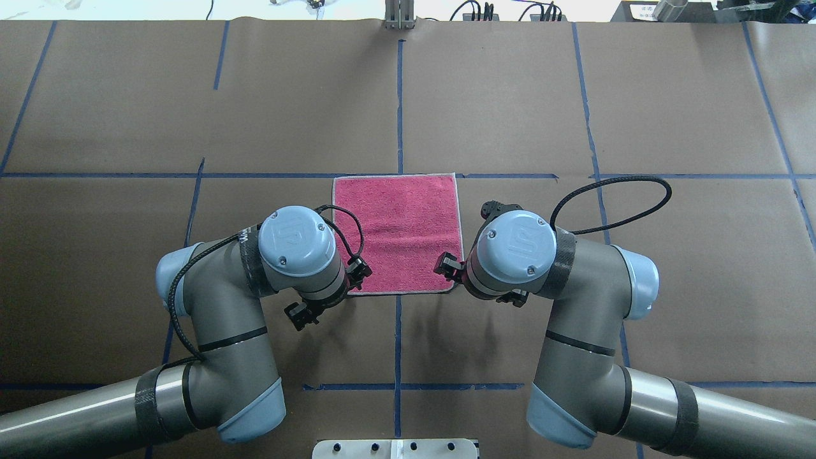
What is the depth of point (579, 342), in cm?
46.8
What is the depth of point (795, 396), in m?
0.758
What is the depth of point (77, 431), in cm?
44.9
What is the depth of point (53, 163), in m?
0.898
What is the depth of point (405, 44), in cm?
101.7
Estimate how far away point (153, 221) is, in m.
0.856
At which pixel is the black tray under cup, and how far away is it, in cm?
(628, 11), 110.1 cm
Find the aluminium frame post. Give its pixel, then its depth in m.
(398, 14), 0.989 m
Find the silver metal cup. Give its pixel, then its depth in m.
(666, 11), 1.081 m
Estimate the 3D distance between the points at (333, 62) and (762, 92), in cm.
94.7
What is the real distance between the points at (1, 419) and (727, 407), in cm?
75.1
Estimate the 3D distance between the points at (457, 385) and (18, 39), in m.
1.222
